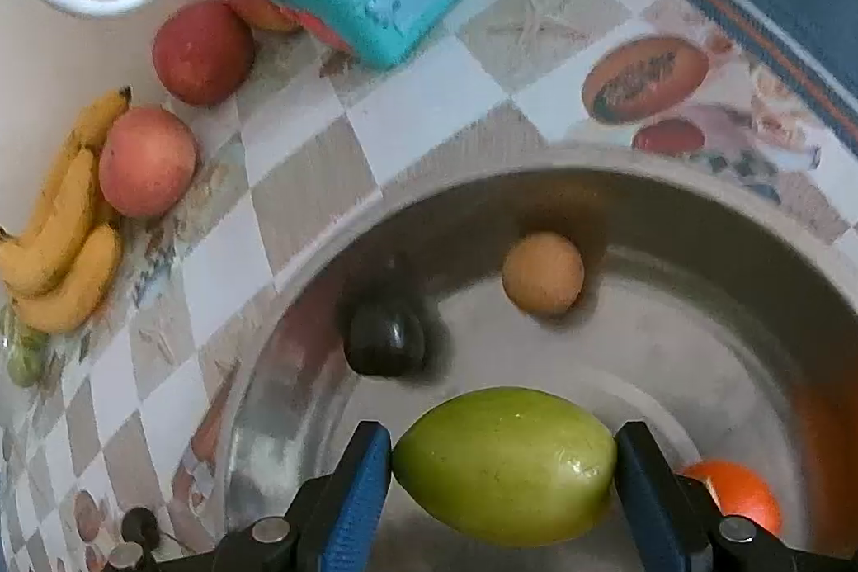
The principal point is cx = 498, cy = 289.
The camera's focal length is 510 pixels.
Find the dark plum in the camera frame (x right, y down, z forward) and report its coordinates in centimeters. -3.7, 1.2, 16.5
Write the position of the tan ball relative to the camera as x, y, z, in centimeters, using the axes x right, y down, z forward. 1.3, -0.8, 15.0
